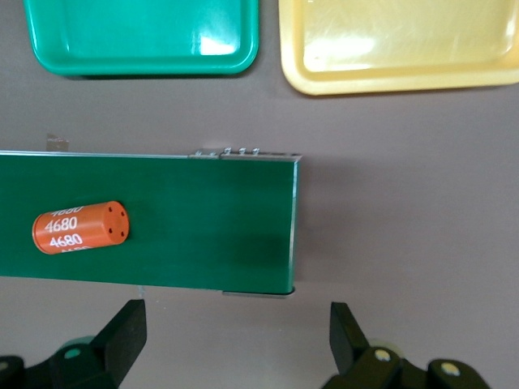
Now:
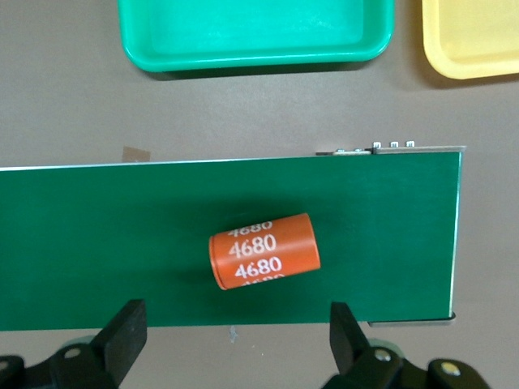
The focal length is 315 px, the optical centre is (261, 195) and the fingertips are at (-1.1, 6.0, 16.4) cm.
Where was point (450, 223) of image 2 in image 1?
[286, 219]
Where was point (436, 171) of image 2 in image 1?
[273, 176]
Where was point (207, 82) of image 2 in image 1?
[112, 83]
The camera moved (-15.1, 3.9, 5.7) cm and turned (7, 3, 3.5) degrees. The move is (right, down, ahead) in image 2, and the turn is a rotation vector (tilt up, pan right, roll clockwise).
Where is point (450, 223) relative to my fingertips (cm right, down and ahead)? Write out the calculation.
In image 1: (286, 219)
Lens distortion: small
Corrected for the turn = (286, 219) rotated by (-7, -3, -3.5) degrees = (272, 257)
Parallax in x = 272 - 450 = -178 px
Pixels from centre = 272 - 261 = 11 px
Depth = (focal length · move right - pixels from centre · move ahead) / parallax = (315 · (-15.1) - 11 · 5.7) / (-178) = (-4756.5 - 62.7) / (-178) = -4819.2 / (-178) = 27.1 cm
Right of the camera = (x - centre x) · depth / focal length = (450 - 261) · 27.1 / 315 = 16.3 cm
Down from the camera = (y - centre y) · depth / focal length = (223 - 195) · 27.1 / 315 = 2.4 cm
Offset = (right, down, depth) - fingertips = (16.3, 2.4, 27.1) - (-1.1, 6.0, 16.4) = (17.4, -3.6, 10.7) cm
Between the fingers? no
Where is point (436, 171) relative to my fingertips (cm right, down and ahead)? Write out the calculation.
In image 1: (273, 176)
Lens distortion: small
Corrected for the turn = (273, 176) rotated by (-7, -3, -3.5) degrees = (256, 214)
Parallax in x = 256 - 436 = -180 px
Pixels from centre = 256 - 261 = -5 px
Depth = (focal length · move right - pixels from centre · move ahead) / parallax = (315 · (-15.1) - (-5) · 5.7) / (-180) = (-4756.5 - (-28.5)) / (-180) = -4728 / (-180) = 26.3 cm
Right of the camera ≈ 14.8 cm
Down from the camera ≈ -2.1 cm
Offset = (right, down, depth) - fingertips = (14.8, -2.1, 26.3) - (-1.1, 6.0, 16.4) = (15.9, -8.1, 9.9) cm
Between the fingers? no
